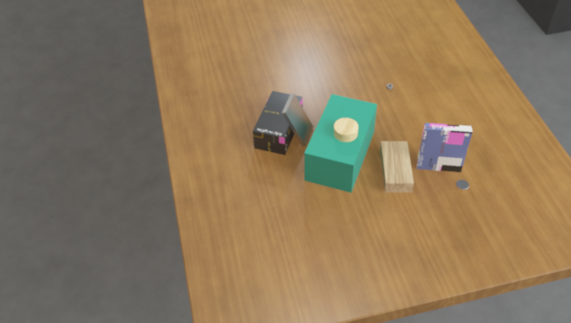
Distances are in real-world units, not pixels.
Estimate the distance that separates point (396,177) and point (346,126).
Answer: ~10.8 centimetres
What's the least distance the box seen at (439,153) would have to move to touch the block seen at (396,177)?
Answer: ~1.3 centimetres
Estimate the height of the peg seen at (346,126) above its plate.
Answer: ~1.5 centimetres
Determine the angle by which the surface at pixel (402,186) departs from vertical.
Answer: ~2°
